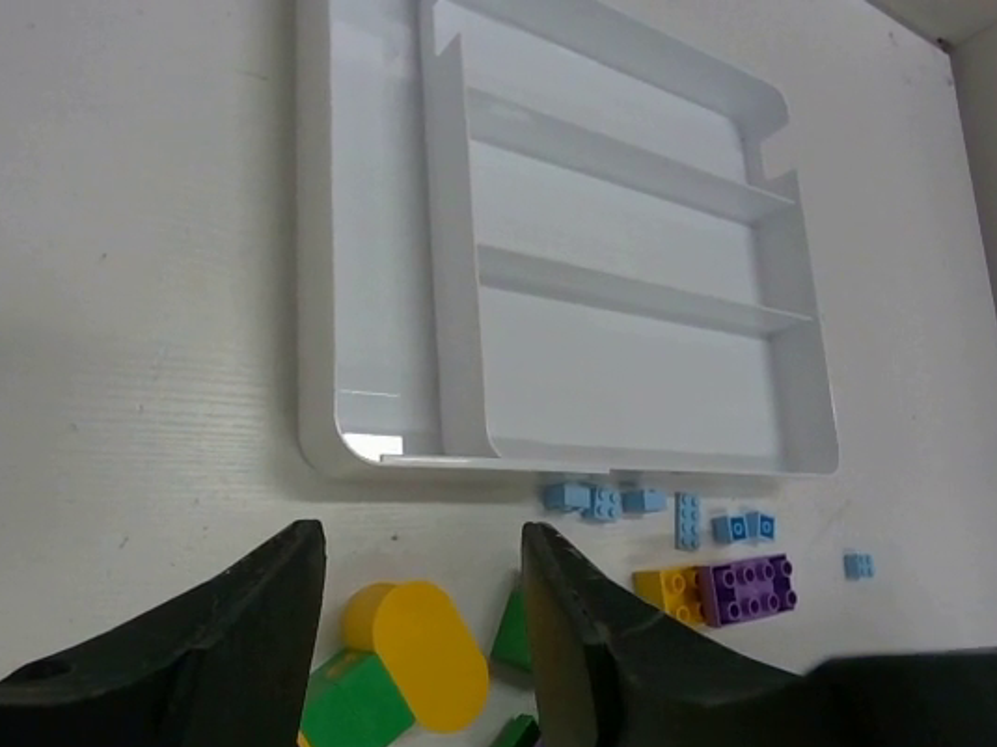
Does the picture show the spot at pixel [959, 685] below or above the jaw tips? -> below
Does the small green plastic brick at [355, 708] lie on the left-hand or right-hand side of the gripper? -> left
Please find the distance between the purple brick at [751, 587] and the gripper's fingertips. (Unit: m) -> 0.284 m
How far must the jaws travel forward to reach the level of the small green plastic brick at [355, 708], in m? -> 0.015 m
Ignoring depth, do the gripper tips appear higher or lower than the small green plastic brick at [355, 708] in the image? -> higher
